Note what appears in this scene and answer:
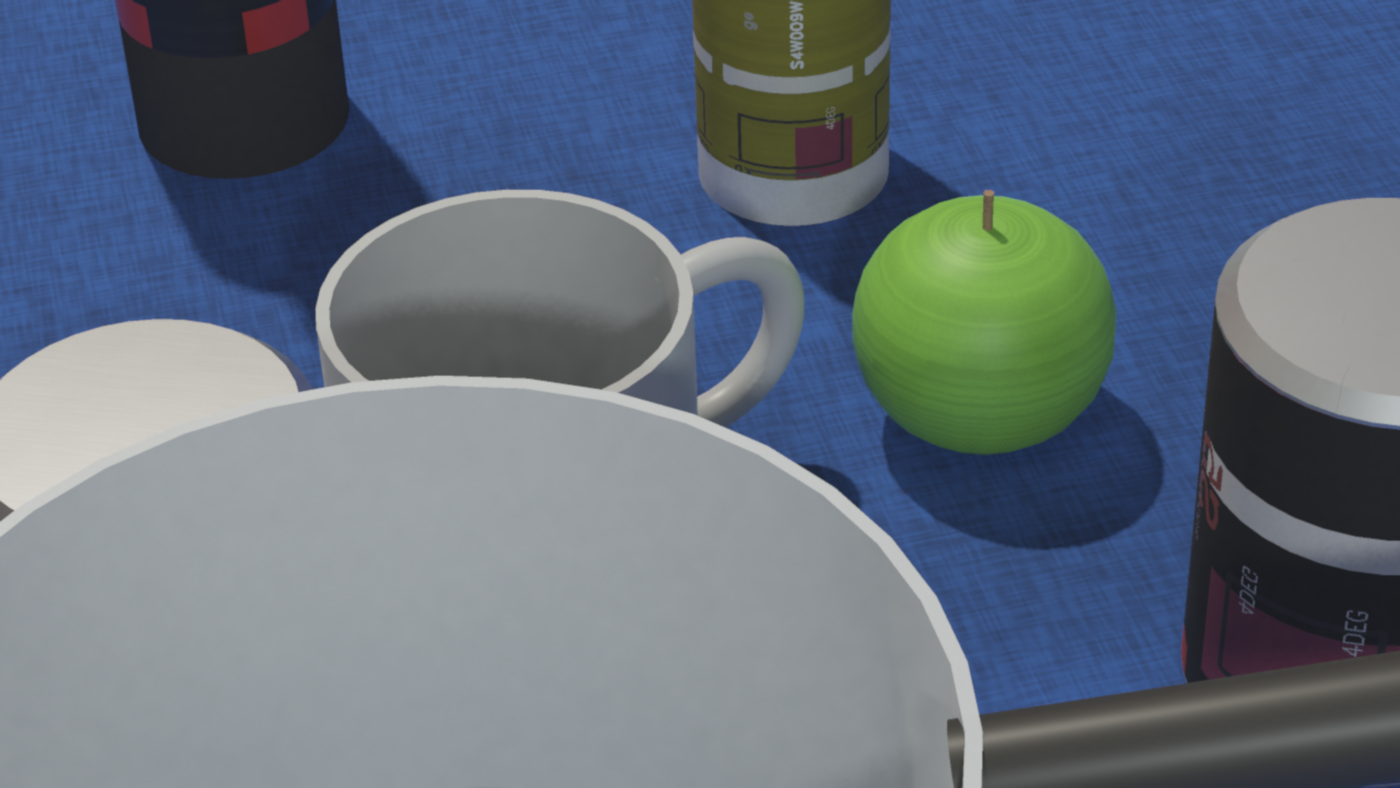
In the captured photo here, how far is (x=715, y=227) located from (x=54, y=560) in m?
0.29

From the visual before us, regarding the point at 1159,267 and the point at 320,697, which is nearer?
the point at 320,697

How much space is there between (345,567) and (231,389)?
0.377 ft

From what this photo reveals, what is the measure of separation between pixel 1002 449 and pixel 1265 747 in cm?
23.0

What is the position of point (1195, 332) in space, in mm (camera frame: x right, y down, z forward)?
(127, -16, 802)

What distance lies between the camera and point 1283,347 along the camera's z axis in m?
0.62

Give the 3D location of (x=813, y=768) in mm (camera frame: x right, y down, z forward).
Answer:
(23, 76, 632)

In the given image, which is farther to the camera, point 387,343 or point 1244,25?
point 1244,25

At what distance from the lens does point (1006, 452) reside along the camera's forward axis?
0.76m

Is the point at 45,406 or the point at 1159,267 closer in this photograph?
the point at 45,406

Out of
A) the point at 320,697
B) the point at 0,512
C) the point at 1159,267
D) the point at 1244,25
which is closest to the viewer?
the point at 320,697

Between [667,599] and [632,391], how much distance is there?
0.195 ft

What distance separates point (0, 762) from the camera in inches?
23.77

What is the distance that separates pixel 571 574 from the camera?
0.64 m

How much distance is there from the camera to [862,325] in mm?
749

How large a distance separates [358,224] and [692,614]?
251 mm

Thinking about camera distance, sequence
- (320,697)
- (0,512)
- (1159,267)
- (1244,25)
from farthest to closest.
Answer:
(1244,25) → (1159,267) → (0,512) → (320,697)

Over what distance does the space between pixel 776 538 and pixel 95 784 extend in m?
0.15

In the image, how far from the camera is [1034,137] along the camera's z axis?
0.87 m

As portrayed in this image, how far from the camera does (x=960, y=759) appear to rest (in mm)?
535

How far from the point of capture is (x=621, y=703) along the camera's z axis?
0.66m

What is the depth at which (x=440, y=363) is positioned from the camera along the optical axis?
752mm

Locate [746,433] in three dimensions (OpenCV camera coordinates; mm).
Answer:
(12, 10, 777)
